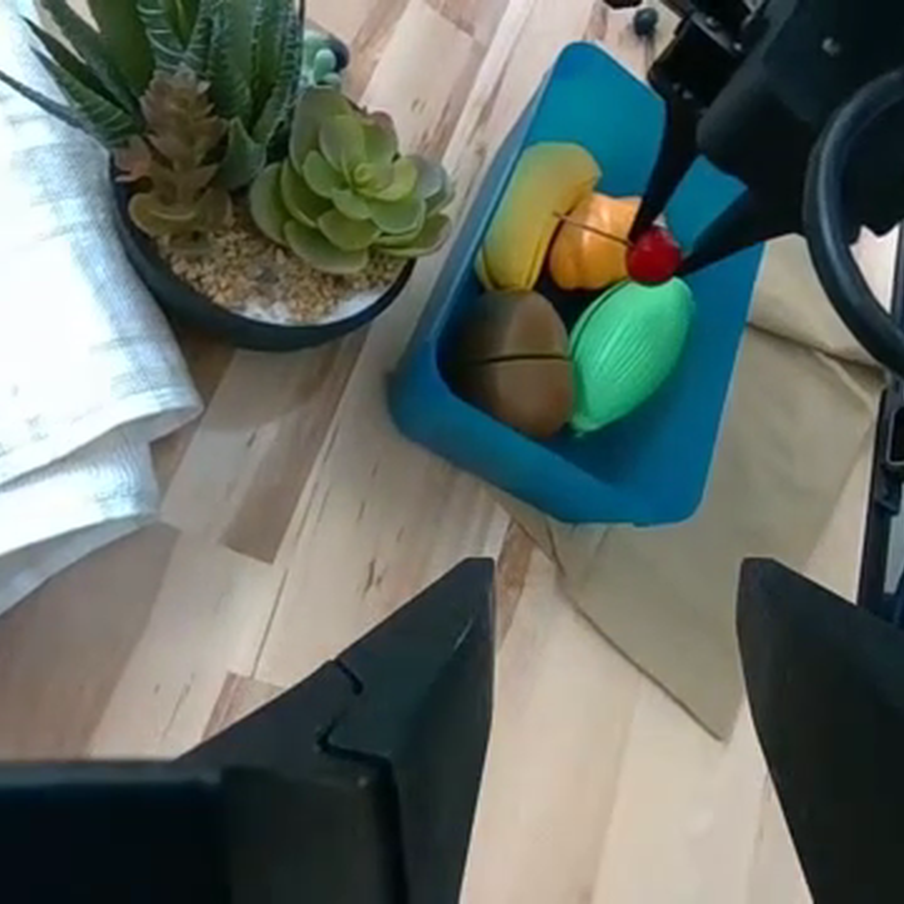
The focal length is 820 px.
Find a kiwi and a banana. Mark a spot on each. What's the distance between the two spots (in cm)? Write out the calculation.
Kiwi: pixel (521, 365), depth ≈ 32.3 cm
Banana: pixel (533, 202), depth ≈ 36.4 cm
Difference across the image ≈ 7.8 cm
Depth difference = 36.4 - 32.3 = 4.1 cm
Straight-line distance = sqrt(difference across the image^2 + depth difference^2) = sqrt(7.8^2 + 4.1^2) = 8.8 cm
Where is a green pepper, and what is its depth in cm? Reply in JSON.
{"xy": [626, 355], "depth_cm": 36.3}
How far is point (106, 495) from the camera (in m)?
0.253
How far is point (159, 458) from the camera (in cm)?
29.2
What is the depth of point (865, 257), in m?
0.558
